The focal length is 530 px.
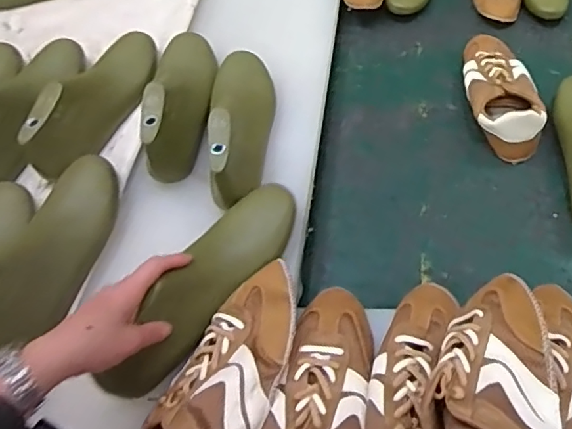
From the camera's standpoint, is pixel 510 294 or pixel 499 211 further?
pixel 499 211

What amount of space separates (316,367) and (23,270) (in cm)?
30.9

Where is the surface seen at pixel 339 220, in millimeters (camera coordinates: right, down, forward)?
(74, 6, 697)

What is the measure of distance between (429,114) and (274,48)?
26.3 centimetres

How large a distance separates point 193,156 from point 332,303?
26.9cm

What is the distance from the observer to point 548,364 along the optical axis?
0.436 meters

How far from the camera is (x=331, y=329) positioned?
54.8 cm

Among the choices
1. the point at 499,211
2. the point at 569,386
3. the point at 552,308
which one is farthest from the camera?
the point at 499,211

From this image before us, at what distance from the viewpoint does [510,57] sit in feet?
2.438

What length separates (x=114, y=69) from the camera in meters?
0.764

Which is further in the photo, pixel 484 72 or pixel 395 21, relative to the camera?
pixel 395 21

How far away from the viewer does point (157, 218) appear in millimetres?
725

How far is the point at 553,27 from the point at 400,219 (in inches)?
18.72

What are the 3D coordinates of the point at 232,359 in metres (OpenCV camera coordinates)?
(-0.041, 0.128, 0.536)

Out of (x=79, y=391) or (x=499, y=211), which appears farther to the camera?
(x=499, y=211)

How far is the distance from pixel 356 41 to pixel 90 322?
1.959 feet

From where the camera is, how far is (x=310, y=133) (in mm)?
731

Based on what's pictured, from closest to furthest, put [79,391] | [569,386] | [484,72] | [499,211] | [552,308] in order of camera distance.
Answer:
[569,386], [552,308], [79,391], [499,211], [484,72]

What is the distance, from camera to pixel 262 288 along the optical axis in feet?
1.852

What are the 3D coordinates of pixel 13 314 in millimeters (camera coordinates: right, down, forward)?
(-250, 87, 603)

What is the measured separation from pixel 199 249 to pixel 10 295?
0.173 metres

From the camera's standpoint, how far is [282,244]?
0.627 meters

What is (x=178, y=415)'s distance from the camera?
0.511 m
